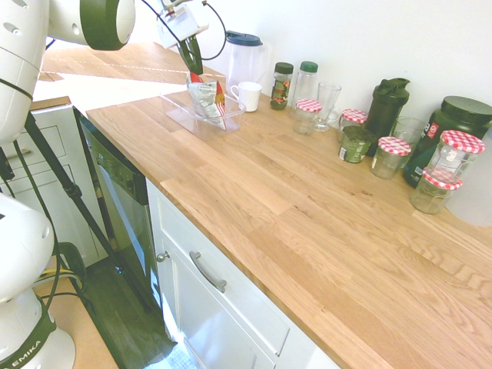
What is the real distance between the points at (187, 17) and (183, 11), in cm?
2.2
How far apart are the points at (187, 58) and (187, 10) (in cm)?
13.0
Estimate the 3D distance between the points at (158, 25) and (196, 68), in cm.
16.8
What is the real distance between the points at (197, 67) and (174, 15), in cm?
13.8
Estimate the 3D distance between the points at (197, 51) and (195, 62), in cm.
3.1
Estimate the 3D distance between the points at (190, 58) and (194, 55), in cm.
2.8
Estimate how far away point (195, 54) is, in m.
0.832
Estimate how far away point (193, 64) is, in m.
0.848
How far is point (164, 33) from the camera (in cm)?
86.1
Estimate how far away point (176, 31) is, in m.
0.818
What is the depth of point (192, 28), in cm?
76.9
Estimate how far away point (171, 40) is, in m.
0.851
